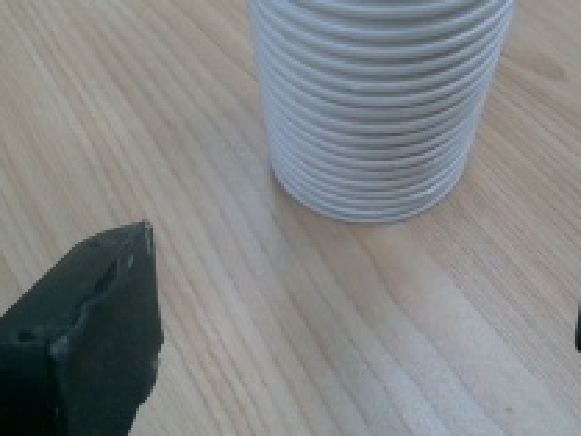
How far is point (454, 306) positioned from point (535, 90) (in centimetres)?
9.9

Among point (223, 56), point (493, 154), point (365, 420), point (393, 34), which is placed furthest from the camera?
point (223, 56)

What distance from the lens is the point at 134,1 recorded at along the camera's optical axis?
27.3 cm

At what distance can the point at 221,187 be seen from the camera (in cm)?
21.7

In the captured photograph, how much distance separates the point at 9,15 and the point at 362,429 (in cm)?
23.1

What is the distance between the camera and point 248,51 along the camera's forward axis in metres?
0.252

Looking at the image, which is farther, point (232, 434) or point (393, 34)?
point (232, 434)

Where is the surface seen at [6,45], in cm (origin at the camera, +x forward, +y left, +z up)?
(26.3, 12.0, 7.3)

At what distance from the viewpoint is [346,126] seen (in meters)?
0.164

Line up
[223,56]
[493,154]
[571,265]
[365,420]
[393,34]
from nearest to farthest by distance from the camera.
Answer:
[393,34] → [365,420] → [571,265] → [493,154] → [223,56]

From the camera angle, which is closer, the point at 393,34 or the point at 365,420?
the point at 393,34

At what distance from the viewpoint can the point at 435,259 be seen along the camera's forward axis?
0.642 ft

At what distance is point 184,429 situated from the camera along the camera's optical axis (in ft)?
0.569

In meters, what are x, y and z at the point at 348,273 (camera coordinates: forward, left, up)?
(0.196, -0.019, -0.018)

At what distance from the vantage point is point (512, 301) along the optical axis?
186mm

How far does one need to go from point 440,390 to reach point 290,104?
9.3 centimetres

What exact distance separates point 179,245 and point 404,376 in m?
0.085

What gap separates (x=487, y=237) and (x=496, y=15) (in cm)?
8.1

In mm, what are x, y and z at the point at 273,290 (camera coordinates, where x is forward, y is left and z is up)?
(194, 5, -23)

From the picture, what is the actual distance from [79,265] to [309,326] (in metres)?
0.113

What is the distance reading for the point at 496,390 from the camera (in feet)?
0.565

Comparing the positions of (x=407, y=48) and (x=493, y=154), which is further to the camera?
(x=493, y=154)

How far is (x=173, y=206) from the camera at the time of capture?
0.701ft
